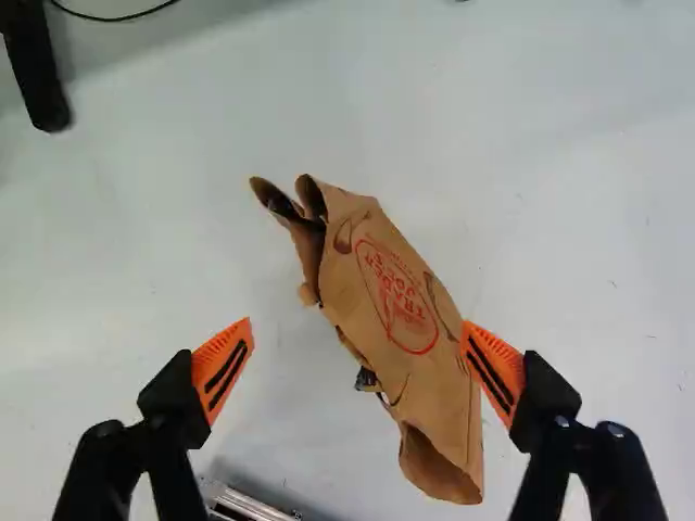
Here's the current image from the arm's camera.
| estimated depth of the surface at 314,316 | 55.9 centimeters |
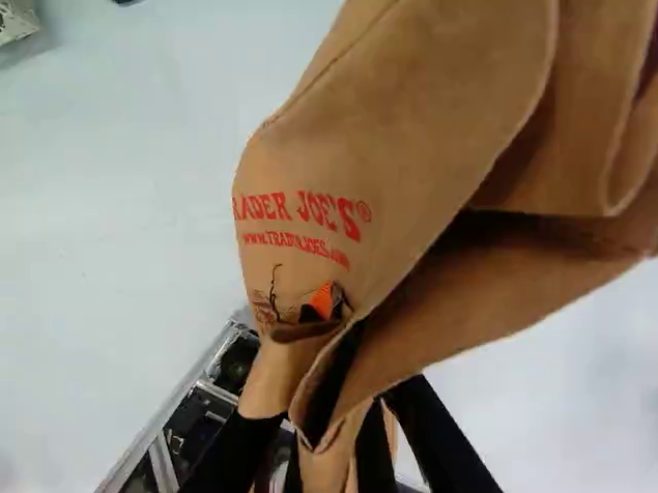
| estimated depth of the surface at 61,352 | 72.3 centimeters |
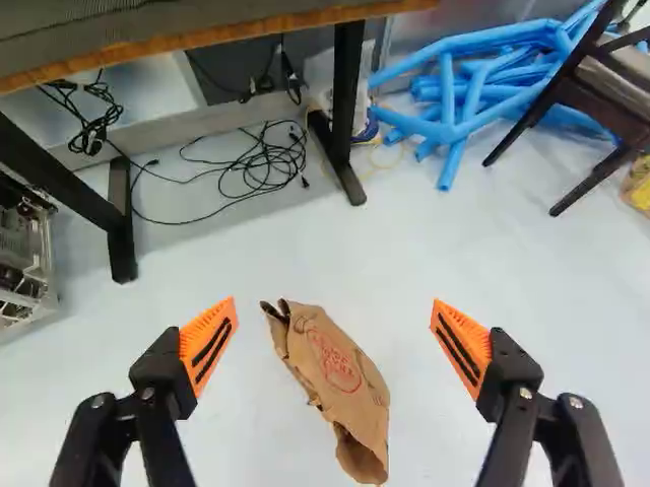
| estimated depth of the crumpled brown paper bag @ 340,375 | 56.7 centimeters |
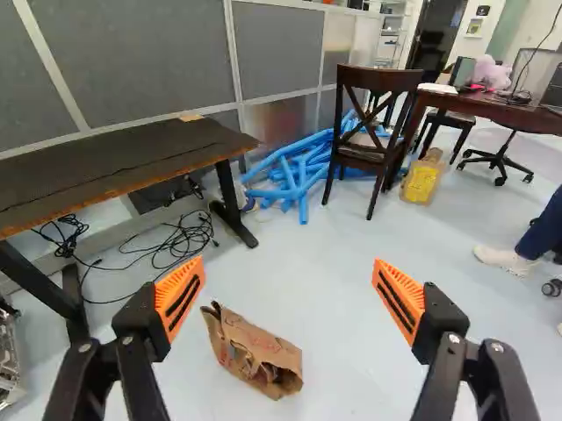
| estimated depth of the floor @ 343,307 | 103.7 centimeters |
